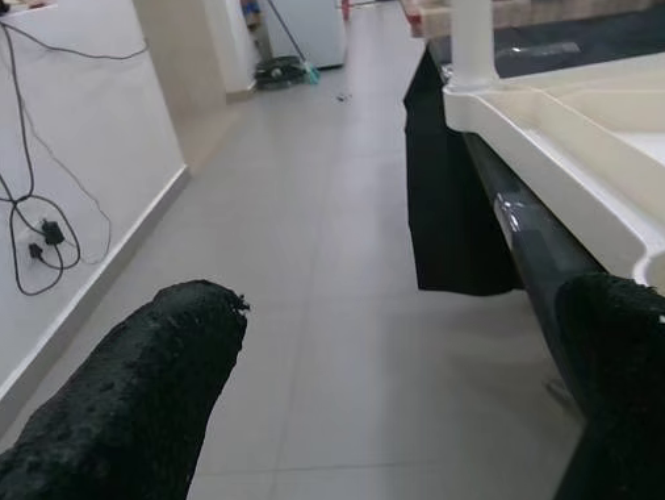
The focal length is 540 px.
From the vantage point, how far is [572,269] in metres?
0.27

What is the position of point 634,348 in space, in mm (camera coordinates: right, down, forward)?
(45, 15, 78)

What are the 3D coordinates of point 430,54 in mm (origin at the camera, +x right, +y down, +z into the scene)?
(152, -304, 826)

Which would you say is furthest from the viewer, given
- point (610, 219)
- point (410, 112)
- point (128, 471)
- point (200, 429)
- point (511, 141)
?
point (410, 112)

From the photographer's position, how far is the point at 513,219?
0.34 metres

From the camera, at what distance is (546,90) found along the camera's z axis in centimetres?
42.3

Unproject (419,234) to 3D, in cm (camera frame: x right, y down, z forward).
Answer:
(17.3, -2.9, 105.3)

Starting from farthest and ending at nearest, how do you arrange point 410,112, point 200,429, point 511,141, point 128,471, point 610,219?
point 410,112, point 511,141, point 610,219, point 200,429, point 128,471

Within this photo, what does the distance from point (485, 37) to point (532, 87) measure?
56 millimetres

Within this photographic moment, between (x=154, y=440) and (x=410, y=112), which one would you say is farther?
(x=410, y=112)

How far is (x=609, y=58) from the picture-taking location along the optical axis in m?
0.56

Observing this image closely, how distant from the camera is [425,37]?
3.755 feet

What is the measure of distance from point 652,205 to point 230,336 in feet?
0.91

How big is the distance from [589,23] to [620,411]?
0.83 meters

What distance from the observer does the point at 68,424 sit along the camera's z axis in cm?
6.2

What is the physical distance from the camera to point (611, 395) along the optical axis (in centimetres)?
8.3

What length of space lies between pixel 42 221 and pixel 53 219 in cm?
4.8

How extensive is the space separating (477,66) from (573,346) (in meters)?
0.39

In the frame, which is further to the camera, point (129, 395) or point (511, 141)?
point (511, 141)

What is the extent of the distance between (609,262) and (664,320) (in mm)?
199

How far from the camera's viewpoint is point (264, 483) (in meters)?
1.02

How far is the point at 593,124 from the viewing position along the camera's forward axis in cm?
34.4

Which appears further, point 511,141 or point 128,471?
point 511,141
